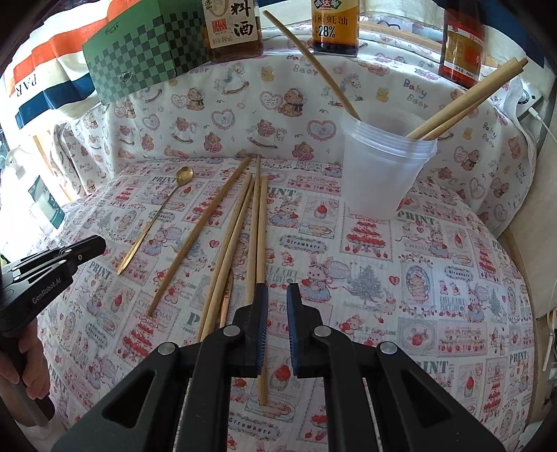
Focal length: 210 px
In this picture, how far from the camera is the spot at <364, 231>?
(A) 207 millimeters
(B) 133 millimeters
(A)
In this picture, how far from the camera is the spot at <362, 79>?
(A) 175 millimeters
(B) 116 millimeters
(A)
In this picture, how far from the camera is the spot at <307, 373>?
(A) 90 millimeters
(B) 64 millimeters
(B)
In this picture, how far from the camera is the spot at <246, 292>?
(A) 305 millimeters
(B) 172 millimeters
(B)
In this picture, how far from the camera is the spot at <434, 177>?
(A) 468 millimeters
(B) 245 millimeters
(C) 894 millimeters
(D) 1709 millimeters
(B)
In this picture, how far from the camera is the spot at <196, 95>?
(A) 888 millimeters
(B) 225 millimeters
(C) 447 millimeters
(B)
